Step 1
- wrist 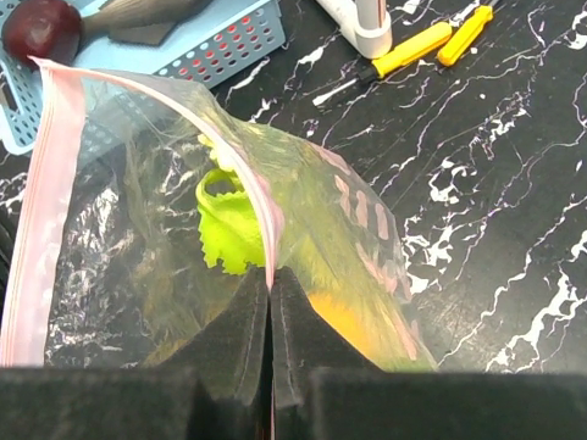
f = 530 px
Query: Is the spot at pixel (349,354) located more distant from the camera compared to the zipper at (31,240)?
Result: no
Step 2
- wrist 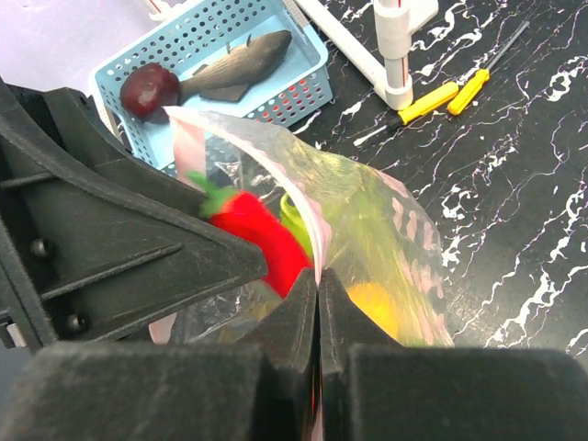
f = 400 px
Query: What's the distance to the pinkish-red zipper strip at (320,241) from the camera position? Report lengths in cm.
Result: 14.2
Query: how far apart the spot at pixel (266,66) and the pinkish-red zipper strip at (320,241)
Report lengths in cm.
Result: 47.9
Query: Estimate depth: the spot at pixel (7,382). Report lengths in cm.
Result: 57.8
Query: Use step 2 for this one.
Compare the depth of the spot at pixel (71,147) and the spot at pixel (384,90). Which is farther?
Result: spot at pixel (384,90)
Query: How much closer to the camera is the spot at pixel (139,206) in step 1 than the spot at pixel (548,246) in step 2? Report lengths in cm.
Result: 21.0
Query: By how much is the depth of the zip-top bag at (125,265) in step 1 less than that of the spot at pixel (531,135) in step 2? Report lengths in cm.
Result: 25.0
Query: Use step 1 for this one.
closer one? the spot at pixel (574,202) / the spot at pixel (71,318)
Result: spot at pixel (71,318)
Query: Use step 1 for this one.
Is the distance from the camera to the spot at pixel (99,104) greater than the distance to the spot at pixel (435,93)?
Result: no
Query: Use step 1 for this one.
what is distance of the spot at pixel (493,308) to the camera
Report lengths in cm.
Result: 44.0
